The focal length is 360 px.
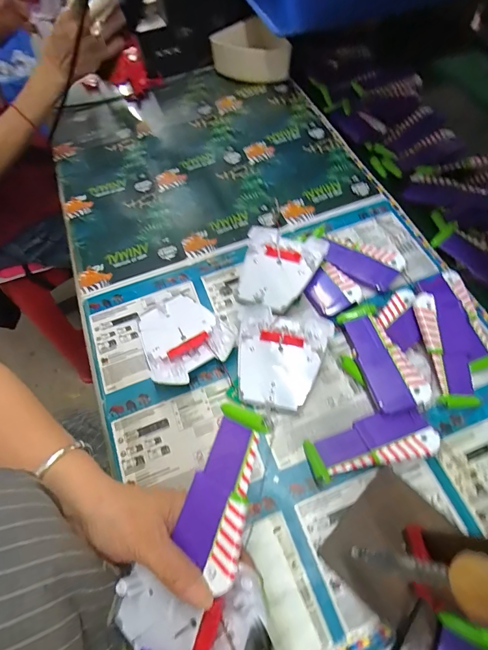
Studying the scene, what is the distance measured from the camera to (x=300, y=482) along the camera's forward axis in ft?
1.14

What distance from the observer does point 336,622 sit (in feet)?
0.97

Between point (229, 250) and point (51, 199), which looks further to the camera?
point (51, 199)

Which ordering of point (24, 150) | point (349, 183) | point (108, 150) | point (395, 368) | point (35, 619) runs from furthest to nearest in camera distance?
point (24, 150)
point (108, 150)
point (349, 183)
point (395, 368)
point (35, 619)

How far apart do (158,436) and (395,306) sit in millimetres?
297

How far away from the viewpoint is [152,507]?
26.3 cm

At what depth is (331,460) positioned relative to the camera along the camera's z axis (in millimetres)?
347

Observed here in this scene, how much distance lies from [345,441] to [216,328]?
0.18m

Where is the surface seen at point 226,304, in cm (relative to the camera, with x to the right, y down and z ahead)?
(-2.2, -2.6, 44.7)

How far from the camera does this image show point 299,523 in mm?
329

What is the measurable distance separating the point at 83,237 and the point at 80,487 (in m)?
0.36

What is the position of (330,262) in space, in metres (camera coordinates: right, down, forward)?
(0.105, -0.076, 0.439)

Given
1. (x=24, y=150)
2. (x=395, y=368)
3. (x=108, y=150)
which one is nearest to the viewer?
(x=395, y=368)

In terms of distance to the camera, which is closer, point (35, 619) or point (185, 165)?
point (35, 619)

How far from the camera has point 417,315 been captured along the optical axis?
1.283 ft

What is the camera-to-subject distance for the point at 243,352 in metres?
0.39

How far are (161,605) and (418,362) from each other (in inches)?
12.90

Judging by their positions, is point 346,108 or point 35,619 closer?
point 35,619

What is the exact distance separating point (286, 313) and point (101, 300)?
234mm

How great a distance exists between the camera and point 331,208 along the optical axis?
51.0cm

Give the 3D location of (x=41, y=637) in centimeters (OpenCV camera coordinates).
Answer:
(-10.8, 16.7, 19.2)

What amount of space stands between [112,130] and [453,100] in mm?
583

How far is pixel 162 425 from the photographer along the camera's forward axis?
38.1cm
